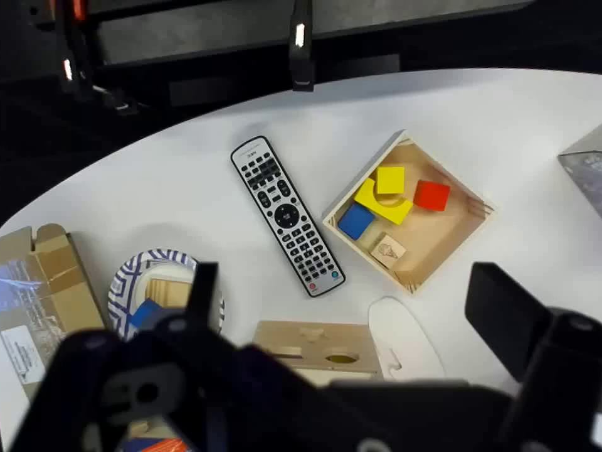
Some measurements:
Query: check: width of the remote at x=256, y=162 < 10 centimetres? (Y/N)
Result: Y
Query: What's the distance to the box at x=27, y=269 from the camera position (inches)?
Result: Around 21.7 inches.
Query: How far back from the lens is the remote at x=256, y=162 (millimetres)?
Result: I'd estimate 556 millimetres.
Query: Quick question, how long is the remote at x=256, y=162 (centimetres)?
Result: My estimate is 20.9 centimetres.
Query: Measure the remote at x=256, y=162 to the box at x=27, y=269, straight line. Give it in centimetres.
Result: They're about 30.1 centimetres apart.
